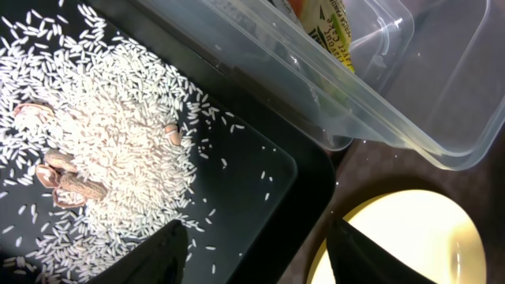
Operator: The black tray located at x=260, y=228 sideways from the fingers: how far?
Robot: 0.6 cm right
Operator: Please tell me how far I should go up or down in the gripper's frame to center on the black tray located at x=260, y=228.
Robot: 7.9 cm down
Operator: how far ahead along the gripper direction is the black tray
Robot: approx. 8.2 cm
